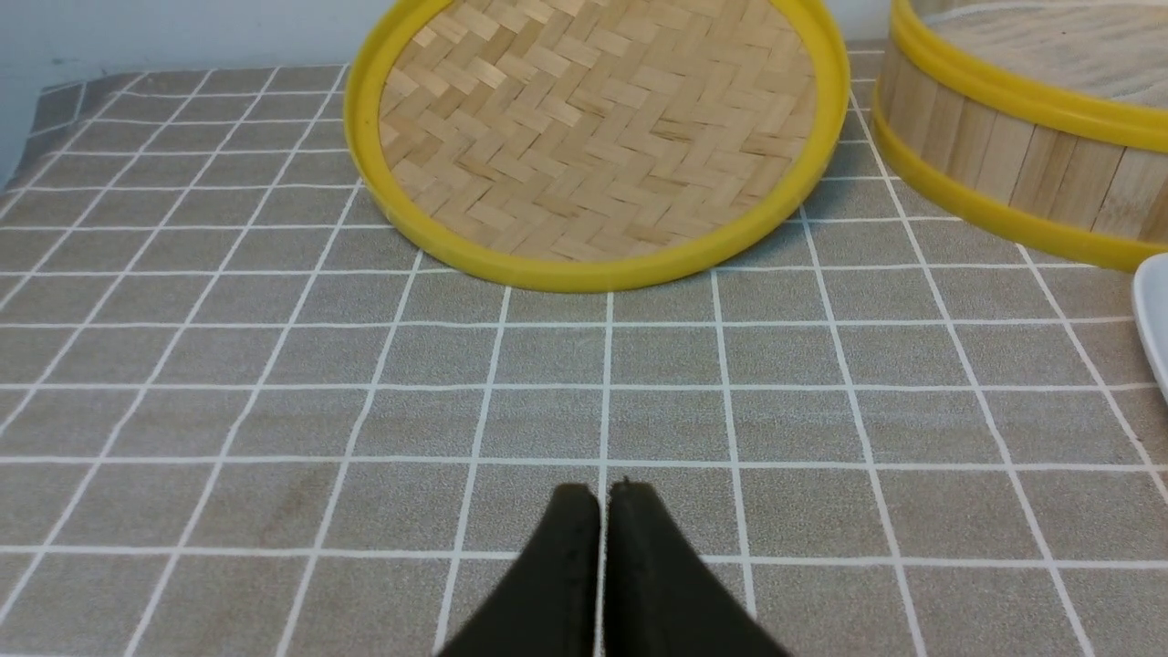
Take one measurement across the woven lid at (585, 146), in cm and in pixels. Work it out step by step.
Real size ≈ 22.6 cm
Endpoints: (349, 146), (835, 146)
Size in pixels = 835 − 349 = 486 px
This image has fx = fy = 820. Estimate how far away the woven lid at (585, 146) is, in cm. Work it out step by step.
Depth = focal length × real size ÷ size in pixels = 820 × 22.6 ÷ 486 = 38.1 cm
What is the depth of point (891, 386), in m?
0.306
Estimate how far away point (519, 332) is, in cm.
33.3
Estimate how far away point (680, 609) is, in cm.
8.1
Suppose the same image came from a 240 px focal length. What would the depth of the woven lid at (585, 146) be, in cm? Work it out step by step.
Depth = focal length × real size ÷ size in pixels = 240 × 22.6 ÷ 486 = 11.2 cm
